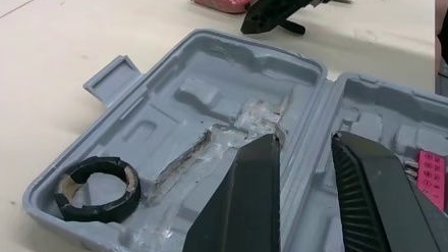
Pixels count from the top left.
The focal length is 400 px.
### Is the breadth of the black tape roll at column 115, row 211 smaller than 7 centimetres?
Yes.

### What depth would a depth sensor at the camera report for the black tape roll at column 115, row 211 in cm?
20.6 centimetres from the camera.

